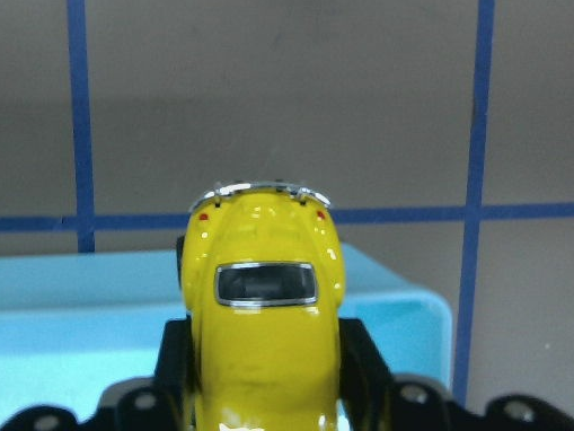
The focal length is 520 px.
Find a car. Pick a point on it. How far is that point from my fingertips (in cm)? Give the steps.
Where the fingertips would meet: pixel (263, 349), depth ≈ 16.0 cm
Car: pixel (261, 264), depth ≈ 13.4 cm
Ahead = object depth − fingertip depth = 13.4 − 16.0 = -2.6 cm
Right of the fingertips ≈ -0.2 cm
Down from the fingertips ≈ -3.1 cm
Distance = √(ahead² + right² + down²) = √((-2.6)² + (-0.2)² + (-3.1)²) = 4.1 cm
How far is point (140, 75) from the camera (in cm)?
30.2
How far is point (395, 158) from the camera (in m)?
0.319
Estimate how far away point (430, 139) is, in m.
0.319
